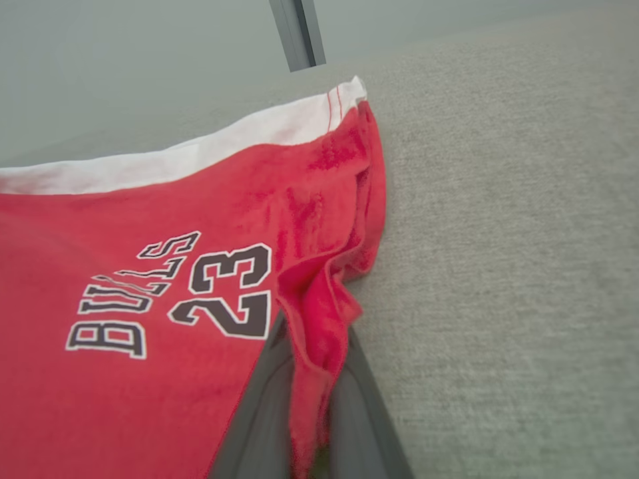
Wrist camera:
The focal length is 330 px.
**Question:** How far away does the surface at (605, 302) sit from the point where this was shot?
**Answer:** approximately 3.3 in

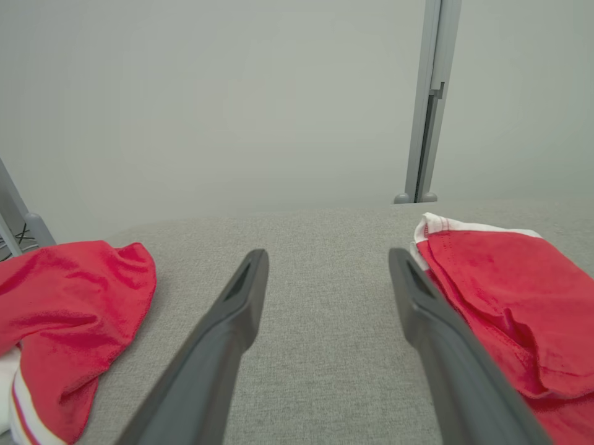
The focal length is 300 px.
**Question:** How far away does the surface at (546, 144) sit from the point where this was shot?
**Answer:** approximately 27.0 in

